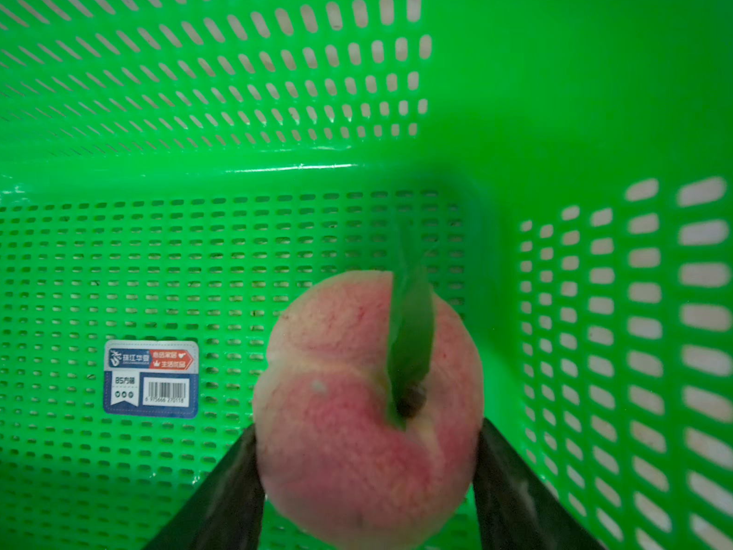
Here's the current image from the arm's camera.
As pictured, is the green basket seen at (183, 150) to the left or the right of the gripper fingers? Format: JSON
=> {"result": "left"}
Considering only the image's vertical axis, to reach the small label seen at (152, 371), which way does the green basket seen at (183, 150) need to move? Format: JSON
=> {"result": "down"}
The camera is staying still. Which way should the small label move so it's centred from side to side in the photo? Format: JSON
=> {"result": "right"}
